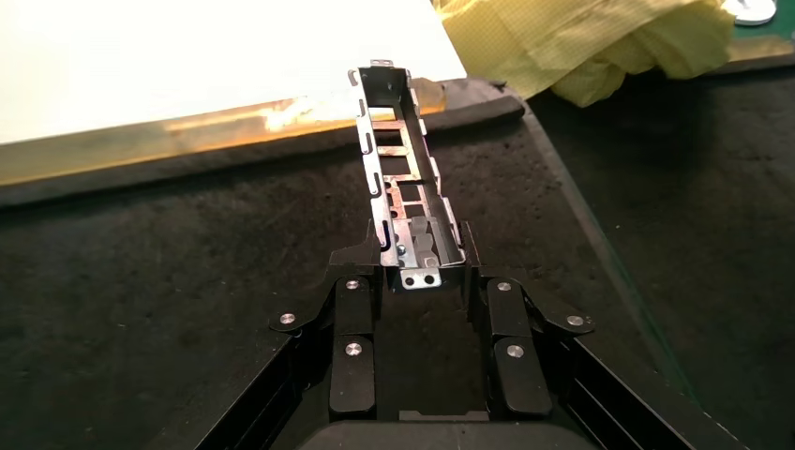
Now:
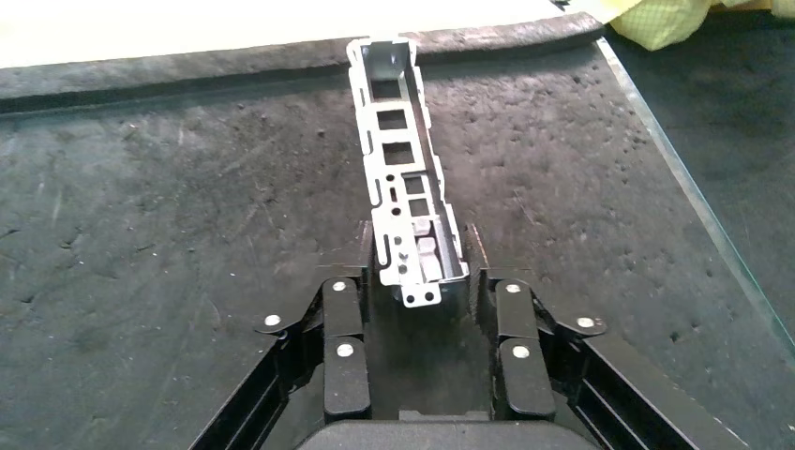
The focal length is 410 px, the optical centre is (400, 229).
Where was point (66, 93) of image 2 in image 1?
[158, 179]
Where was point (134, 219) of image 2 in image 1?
[208, 261]
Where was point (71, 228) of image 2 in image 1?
[170, 268]
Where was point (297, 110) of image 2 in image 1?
[310, 181]
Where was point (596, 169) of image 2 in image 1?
[518, 210]
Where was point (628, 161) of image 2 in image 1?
[541, 203]
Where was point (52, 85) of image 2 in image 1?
[149, 174]
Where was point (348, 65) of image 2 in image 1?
[344, 147]
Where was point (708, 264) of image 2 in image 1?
[591, 271]
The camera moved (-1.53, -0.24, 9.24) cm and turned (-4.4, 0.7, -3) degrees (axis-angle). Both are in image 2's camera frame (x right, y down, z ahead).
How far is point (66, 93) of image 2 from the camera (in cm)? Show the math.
Match in image 1: (158, 179)
Lens distortion: small
Corrected for the turn = (158, 179) rotated by (4.4, -0.7, 3) degrees = (152, 133)
Shift in x = 152 - 66 = 86 px
Pixels from centre = 152 - 400 = -248 px
Depth = (focal length · move right - pixels from centre · move ahead) / shift = (410 · (-1.53) - (-248) · 9.24) / 86 = (-627.3 - (-2291.52)) / 86 = 1664.22 / 86 = 19.4 cm
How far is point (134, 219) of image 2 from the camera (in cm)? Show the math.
Match in image 1: (208, 261)
Lens distortion: small
Corrected for the turn = (208, 261) rotated by (4.4, -0.7, 3) degrees = (202, 219)
Shift in x = 202 - 134 = 68 px
Pixels from centre = 202 - 400 = -198 px
Depth = (focal length · move right - pixels from centre · move ahead) / shift = (410 · (-1.53) - (-198) · 9.24) / 68 = (-627.3 - (-1829.52)) / 68 = 1202.22 / 68 = 17.7 cm
